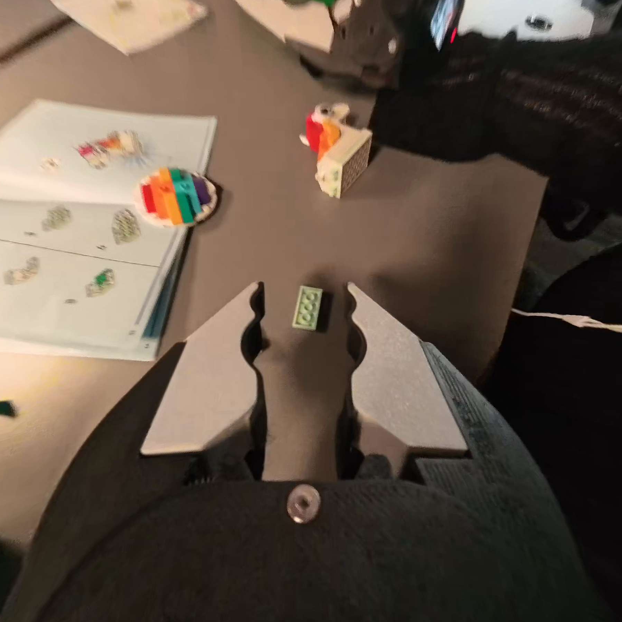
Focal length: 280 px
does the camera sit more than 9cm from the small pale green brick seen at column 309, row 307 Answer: Yes.
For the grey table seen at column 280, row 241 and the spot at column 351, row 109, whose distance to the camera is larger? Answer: The spot at column 351, row 109.
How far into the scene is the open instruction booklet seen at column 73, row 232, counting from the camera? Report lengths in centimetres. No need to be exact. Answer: 20cm.
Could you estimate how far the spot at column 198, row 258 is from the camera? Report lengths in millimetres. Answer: 217mm.
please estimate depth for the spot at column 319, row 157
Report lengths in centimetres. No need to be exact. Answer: 24cm.
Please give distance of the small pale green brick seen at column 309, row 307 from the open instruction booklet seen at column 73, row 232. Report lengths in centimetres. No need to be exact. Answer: 18cm.
